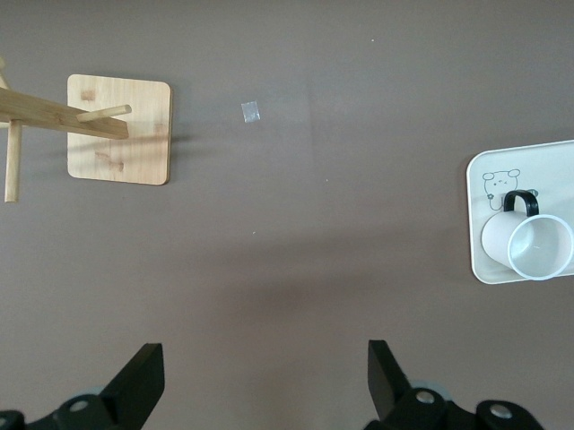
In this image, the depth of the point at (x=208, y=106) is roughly 545mm.
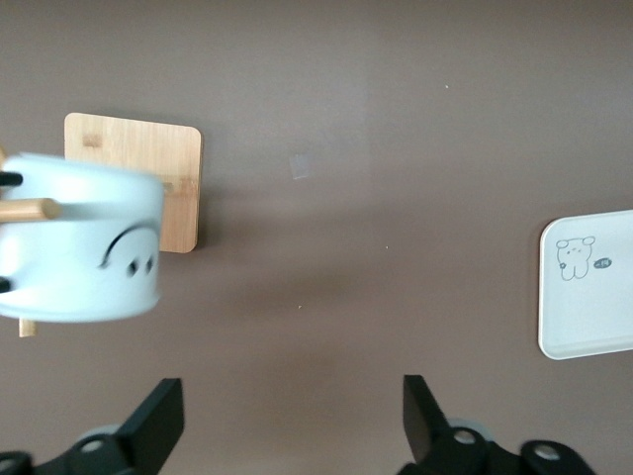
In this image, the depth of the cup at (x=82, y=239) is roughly 252mm.
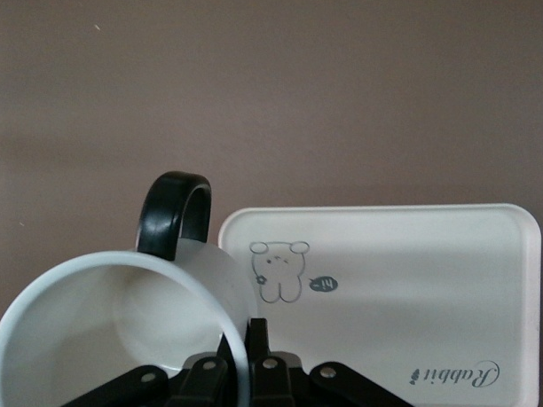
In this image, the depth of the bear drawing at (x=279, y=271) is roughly 349mm.
